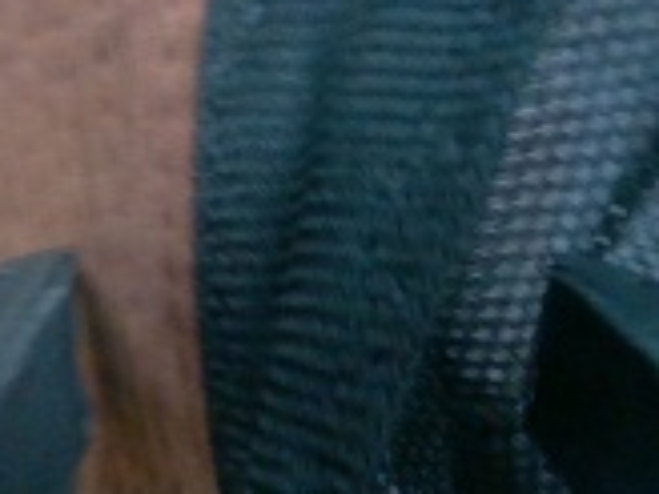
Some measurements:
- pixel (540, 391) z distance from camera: 10.4 centimetres.
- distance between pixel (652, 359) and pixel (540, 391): 2.4 centimetres.
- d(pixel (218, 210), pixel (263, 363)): 2.0 centimetres.
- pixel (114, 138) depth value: 11.9 centimetres.
